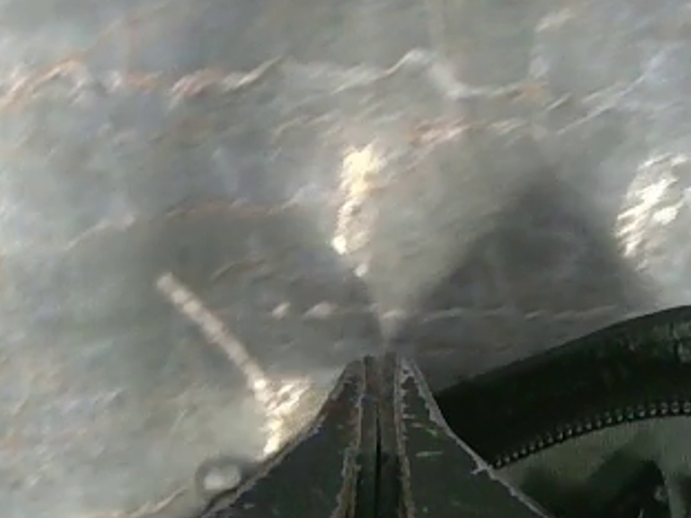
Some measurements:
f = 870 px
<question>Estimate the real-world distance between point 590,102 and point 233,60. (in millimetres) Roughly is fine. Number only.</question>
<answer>63</answer>
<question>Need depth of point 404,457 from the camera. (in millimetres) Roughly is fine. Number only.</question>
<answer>100</answer>
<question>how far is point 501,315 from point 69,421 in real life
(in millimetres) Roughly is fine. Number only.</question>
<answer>80</answer>
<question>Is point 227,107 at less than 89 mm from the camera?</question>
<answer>No</answer>
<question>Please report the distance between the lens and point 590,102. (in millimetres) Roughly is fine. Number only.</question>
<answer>152</answer>
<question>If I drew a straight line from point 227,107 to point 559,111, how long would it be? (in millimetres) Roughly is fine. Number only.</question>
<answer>58</answer>
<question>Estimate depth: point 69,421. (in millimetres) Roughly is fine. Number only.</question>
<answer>151</answer>
